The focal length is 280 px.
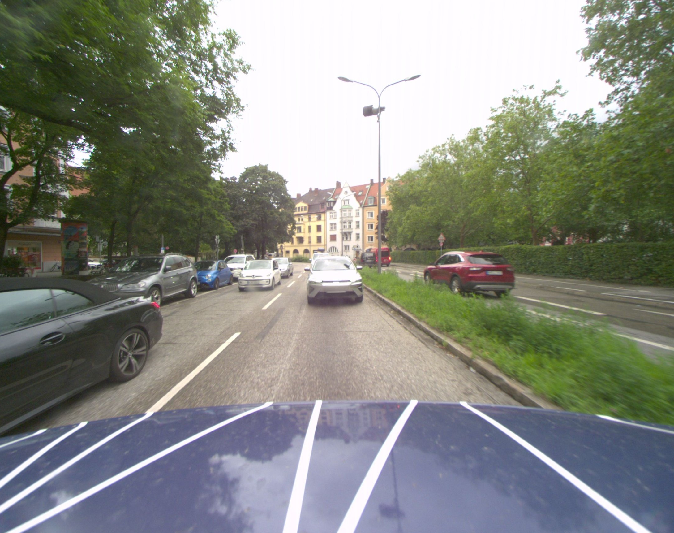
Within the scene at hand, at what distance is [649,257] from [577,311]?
275 inches

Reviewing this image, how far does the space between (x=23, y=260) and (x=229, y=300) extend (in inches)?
1015

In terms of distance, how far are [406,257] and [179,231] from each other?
33.8 meters

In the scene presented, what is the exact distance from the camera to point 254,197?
42.0 meters

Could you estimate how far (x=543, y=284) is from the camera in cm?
1497

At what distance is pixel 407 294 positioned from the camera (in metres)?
9.90

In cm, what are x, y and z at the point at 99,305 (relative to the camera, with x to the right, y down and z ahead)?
(-302, 50, 338)

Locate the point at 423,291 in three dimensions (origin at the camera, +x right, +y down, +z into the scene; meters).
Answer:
(2.92, 0.84, 9.91)

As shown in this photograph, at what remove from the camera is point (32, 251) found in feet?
88.7

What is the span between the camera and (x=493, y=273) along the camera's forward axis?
8.88 metres

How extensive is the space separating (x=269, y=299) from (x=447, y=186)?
29.0 meters

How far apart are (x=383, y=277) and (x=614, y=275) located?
1043 cm

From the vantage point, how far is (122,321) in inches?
138

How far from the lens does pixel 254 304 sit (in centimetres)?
983

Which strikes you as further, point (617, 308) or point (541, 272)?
point (541, 272)

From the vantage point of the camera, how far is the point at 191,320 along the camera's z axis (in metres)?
7.55

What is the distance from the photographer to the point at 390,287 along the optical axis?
11.4 metres

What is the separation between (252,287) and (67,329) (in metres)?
9.68

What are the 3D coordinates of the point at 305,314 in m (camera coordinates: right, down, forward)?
(-0.95, 1.37, 8.06)

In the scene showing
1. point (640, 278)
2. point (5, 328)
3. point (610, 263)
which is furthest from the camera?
point (610, 263)

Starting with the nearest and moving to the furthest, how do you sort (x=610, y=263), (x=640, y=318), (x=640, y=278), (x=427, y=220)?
1. (x=640, y=318)
2. (x=640, y=278)
3. (x=610, y=263)
4. (x=427, y=220)

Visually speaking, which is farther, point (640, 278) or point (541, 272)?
point (541, 272)

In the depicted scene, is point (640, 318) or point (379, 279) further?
point (379, 279)
